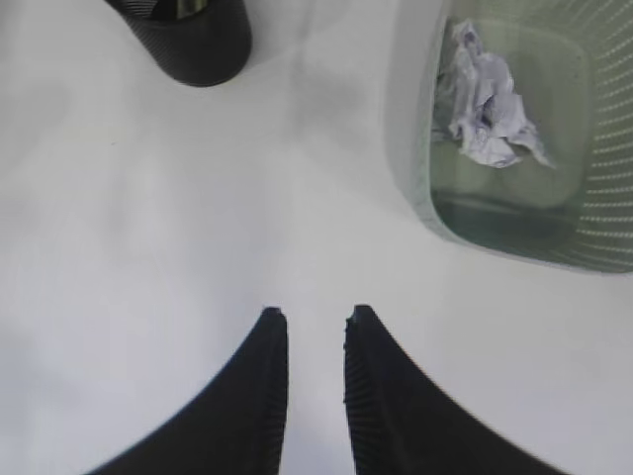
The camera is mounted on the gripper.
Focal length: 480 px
Q: In order to align with the pen holder at pixel (199, 45), should the arm translate left or right?
A: left
Q: The paper at pixel (490, 99) — how much sideways and how much up or down to line up?
A: right 12.0 cm / up 1.2 cm
Q: Along the approach direction, how far must the gripper still advance to reach the pen holder at pixel (199, 45)?
A: 22.4 cm
Q: Please report the distance between the lens and the paper at pixel (490, 99).
A: 32.1 cm
Q: Seen from my wrist camera, is the pen holder at pixel (199, 45) above or below my line, and how far?
A: up 4.7 cm
